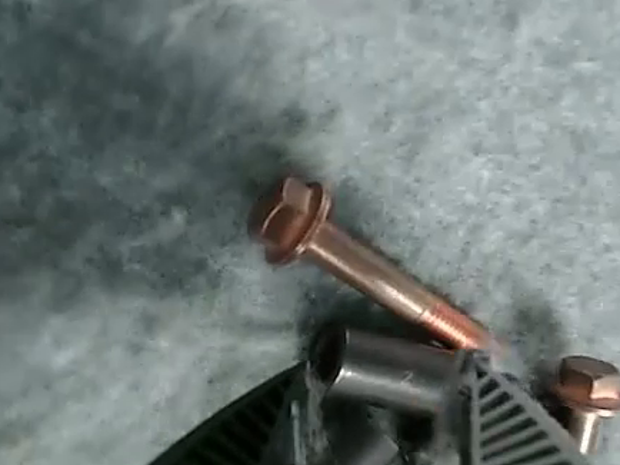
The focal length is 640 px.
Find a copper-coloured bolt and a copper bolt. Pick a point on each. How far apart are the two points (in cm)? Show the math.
Copper-coloured bolt: at (587, 388), depth ≈ 15.9 cm
Copper bolt: at (289, 219), depth ≈ 13.2 cm
Offset across the image ≈ 8.1 cm
Depth offset = 15.9 - 13.2 = 2.7 cm
Distance = sqrt(offset across the image^2 + depth offset^2) = sqrt(8.1^2 + 2.7^2) = 8.5 cm
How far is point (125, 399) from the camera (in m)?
0.135
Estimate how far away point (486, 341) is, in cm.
16.2
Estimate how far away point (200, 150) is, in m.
0.136
